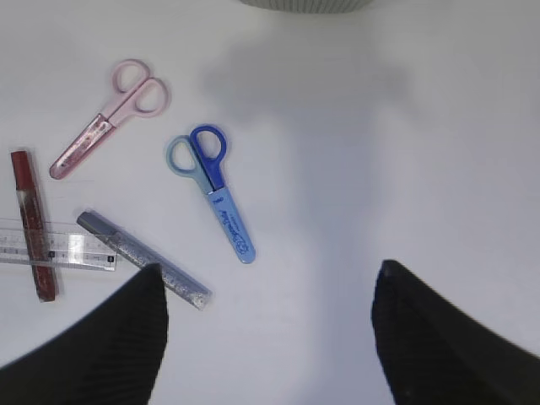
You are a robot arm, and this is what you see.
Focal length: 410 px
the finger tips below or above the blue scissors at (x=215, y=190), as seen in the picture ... Below.
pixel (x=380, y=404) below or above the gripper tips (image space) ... Below.
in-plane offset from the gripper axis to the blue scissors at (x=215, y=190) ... Left: 4.0 centimeters and down: 7.5 centimeters.
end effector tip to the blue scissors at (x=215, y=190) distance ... 23.5 centimeters.
